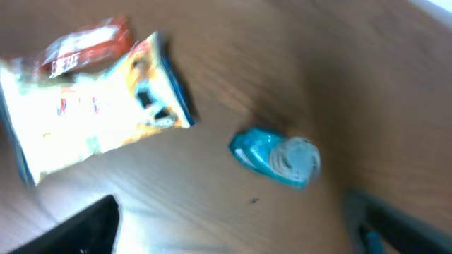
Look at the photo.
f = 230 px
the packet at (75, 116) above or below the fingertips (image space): above
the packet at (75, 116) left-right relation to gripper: left
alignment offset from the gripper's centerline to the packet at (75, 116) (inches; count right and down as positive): [-7.0, 1.2]
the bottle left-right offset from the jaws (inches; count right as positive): 1.7
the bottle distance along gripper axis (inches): 3.0
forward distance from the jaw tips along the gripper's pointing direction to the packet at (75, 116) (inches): 7.1
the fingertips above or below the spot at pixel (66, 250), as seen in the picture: above
